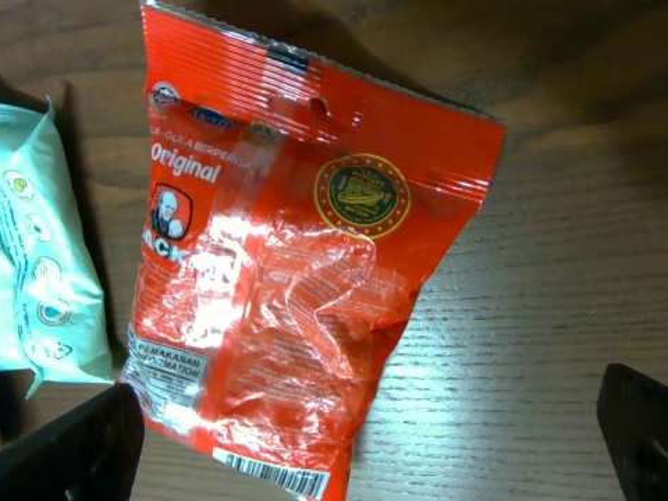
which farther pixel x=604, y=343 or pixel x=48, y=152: pixel x=48, y=152
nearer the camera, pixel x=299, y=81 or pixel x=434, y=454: pixel x=299, y=81
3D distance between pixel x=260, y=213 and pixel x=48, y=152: 0.100 meters
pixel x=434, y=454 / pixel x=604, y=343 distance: 0.080 meters
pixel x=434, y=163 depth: 0.136 meters
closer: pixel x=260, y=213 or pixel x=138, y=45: pixel x=260, y=213
